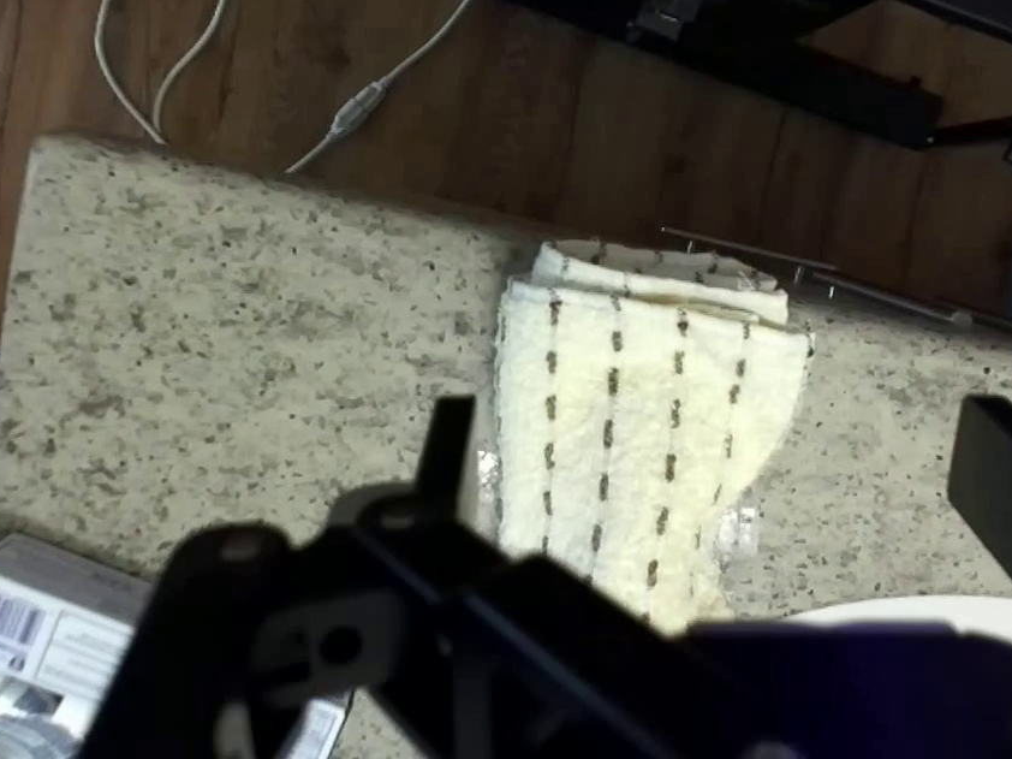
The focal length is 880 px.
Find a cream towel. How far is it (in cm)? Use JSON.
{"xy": [649, 348], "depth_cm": 28.5}
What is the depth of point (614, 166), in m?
1.15
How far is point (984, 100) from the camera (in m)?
1.16
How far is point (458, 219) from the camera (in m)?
0.33
